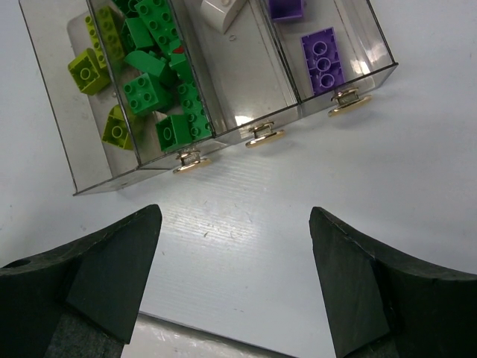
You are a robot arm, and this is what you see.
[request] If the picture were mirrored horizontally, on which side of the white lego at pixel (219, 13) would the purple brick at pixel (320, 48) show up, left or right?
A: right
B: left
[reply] B
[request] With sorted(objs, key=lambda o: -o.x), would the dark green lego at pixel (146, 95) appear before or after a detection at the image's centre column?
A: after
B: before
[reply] A
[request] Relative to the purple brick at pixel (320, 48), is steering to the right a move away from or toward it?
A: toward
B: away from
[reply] A
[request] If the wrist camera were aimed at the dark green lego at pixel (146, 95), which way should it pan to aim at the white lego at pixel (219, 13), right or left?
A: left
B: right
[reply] B
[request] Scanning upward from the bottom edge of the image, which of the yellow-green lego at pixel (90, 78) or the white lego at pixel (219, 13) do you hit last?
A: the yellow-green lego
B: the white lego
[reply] B
